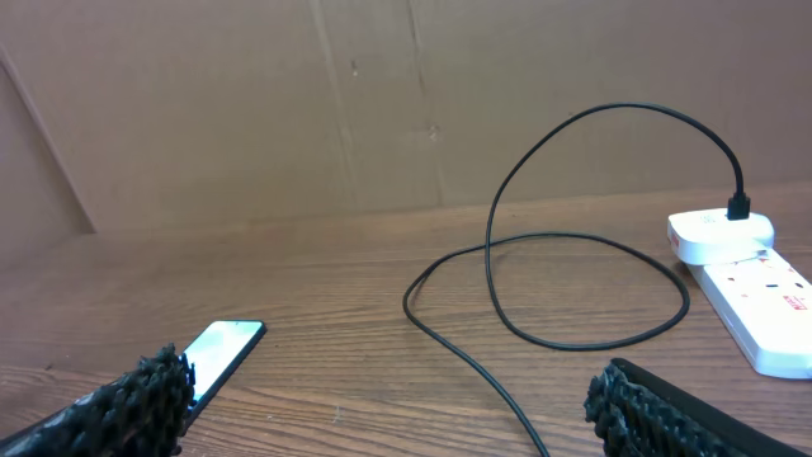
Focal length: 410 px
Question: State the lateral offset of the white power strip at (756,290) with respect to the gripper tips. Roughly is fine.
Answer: right 27 cm

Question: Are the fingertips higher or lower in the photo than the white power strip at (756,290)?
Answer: lower

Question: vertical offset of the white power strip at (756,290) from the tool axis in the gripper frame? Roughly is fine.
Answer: down 11 cm

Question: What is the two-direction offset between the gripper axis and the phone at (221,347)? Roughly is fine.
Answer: left 19 cm, down 22 cm

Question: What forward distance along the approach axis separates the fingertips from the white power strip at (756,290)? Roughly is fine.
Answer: 20 cm

